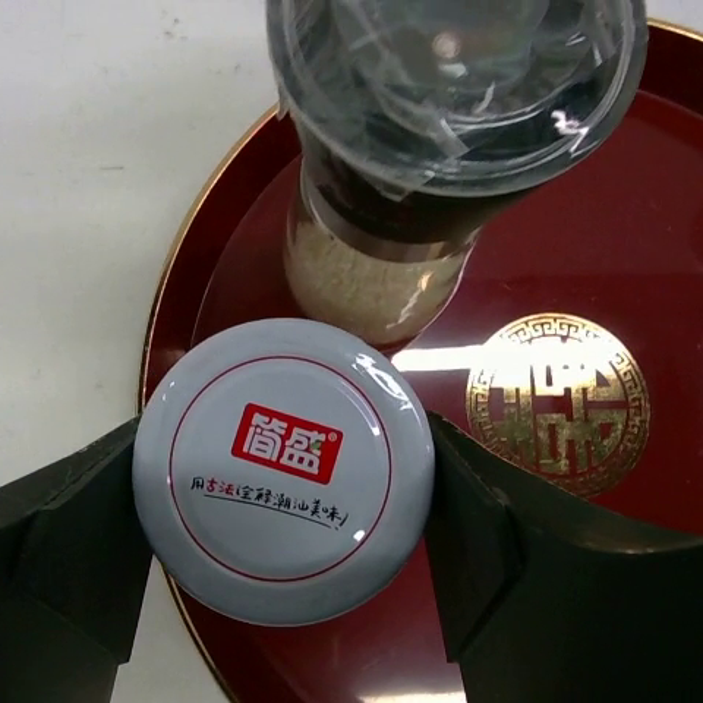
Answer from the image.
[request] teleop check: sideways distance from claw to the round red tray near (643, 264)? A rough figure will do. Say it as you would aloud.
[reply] right: one hundred thirty-eight millimetres
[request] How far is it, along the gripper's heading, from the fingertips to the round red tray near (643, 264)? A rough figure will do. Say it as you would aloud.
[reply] ninety millimetres
